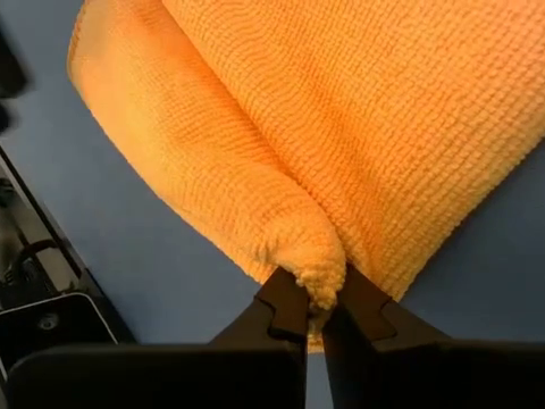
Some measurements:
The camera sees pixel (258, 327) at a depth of six centimetres.
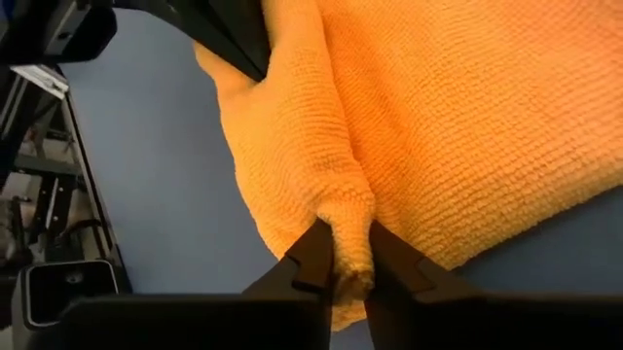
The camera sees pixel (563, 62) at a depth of nine centimetres.
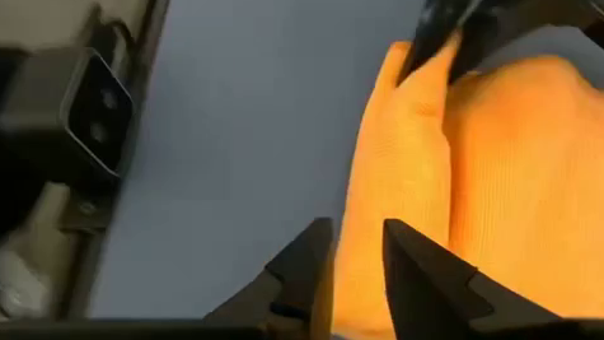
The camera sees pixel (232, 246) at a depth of eighteen centimetres.
